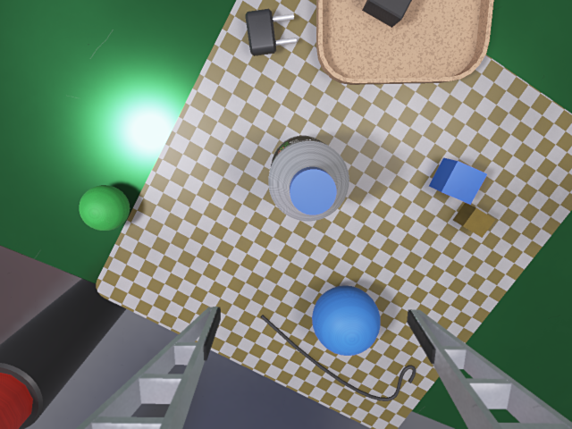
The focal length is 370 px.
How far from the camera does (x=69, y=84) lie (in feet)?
1.128

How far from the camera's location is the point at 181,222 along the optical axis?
0.376 meters

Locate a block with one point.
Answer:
(474,220)

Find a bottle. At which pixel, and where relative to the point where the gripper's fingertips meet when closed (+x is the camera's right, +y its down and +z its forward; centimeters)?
(308, 180), offset (0.5, -5.7, 10.4)

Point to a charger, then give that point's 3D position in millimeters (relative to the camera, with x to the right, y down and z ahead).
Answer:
[264,31], at (-18, -155, 316)

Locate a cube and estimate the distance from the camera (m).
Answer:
(458,180), 0.337 m

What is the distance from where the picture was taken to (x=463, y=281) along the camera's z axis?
0.396 m

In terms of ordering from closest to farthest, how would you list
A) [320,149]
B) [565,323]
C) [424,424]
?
[320,149] → [565,323] → [424,424]

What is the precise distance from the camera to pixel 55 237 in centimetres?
38.1

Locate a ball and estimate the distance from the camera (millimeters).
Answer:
(346,320), 336 millimeters

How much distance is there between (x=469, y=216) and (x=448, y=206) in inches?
1.00

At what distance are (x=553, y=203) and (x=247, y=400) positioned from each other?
1.248m

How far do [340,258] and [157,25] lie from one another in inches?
11.06

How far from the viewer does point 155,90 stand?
34.6cm

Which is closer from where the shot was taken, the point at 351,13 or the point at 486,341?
the point at 351,13

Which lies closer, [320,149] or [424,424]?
[320,149]

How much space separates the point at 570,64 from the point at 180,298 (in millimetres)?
443

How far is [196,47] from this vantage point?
33.7cm

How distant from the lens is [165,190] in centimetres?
36.7

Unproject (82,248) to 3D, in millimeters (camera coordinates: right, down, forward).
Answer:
(-210, 35, 384)

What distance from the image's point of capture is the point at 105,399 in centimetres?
132.8

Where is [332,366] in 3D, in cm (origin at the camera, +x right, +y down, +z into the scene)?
(5.2, 17.2, 42.1)
